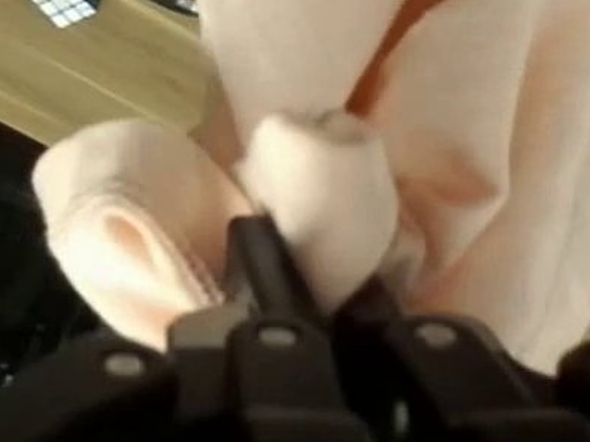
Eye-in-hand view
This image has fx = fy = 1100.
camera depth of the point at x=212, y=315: 151 mm
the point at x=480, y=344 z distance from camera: 134 mm
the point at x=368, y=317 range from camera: 143 mm
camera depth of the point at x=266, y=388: 120 mm
